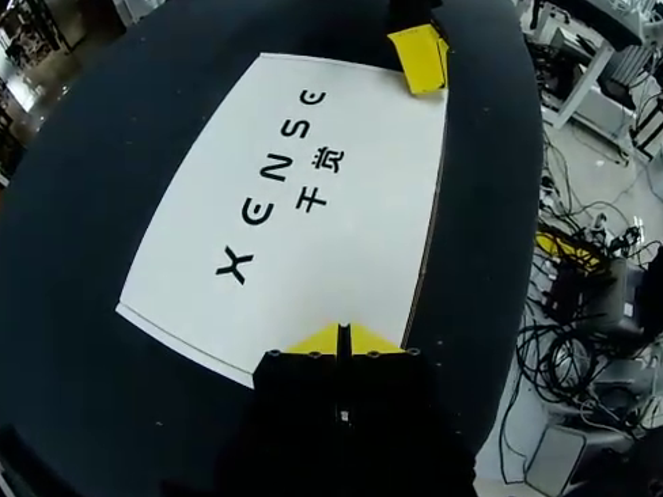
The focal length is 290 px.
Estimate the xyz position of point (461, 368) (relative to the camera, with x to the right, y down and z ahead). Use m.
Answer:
(0.070, 0.068, 0.137)

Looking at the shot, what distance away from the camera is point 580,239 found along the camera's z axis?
2.859 feet

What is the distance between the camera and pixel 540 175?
173mm

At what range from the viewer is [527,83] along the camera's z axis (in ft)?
0.68

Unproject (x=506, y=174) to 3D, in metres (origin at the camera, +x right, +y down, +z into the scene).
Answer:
(0.125, -0.051, 0.173)

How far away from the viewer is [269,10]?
0.27 meters

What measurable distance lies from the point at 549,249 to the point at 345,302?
1071 millimetres

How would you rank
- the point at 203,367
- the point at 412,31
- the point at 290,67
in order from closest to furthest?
the point at 412,31, the point at 203,367, the point at 290,67

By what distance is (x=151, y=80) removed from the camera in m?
0.24

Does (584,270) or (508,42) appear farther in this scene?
(584,270)

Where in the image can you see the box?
(305, 203)

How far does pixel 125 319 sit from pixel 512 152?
1.005 ft

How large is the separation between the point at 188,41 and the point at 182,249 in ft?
0.99

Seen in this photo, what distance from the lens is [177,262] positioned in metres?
0.14

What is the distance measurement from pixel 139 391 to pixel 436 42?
0.917 feet

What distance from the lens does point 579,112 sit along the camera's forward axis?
970 mm

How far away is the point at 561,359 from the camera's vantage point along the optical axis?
649 mm

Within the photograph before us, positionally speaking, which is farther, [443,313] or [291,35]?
[291,35]
